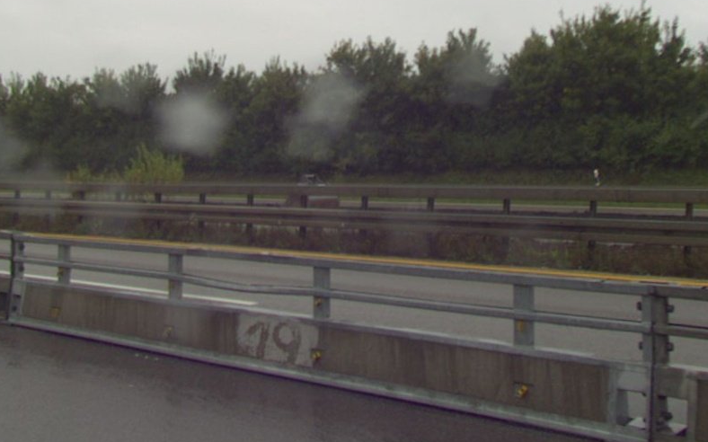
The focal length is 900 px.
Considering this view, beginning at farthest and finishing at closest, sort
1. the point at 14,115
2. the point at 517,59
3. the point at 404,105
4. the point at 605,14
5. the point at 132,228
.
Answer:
the point at 14,115 > the point at 404,105 > the point at 517,59 > the point at 605,14 > the point at 132,228

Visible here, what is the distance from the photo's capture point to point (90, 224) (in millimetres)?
20281

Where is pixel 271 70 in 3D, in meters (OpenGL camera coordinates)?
(-4.83, 8.53, -51.73)

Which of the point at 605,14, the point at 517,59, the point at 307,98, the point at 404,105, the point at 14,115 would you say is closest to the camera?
the point at 605,14

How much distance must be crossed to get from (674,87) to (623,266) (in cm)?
2682

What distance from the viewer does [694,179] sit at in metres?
36.5

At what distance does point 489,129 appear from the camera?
42878mm

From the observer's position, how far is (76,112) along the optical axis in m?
62.9

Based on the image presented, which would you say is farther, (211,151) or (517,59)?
(211,151)

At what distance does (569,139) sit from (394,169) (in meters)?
8.97

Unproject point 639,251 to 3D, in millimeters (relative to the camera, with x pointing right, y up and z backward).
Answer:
(4183, -408, -13738)

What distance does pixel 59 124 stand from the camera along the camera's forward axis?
6280 centimetres

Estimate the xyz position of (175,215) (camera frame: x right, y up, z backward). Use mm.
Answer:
(-3579, 106, -17734)

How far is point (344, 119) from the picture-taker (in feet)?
150

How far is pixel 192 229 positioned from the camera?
18583 millimetres

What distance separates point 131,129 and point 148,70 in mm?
3946

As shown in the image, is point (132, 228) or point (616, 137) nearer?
point (132, 228)

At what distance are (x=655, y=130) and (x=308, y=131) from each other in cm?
1875

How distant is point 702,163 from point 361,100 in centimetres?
1622

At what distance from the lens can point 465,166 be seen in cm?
4269

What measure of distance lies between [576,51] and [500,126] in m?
4.94

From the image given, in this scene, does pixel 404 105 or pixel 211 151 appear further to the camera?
pixel 211 151

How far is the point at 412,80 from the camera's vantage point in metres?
48.4
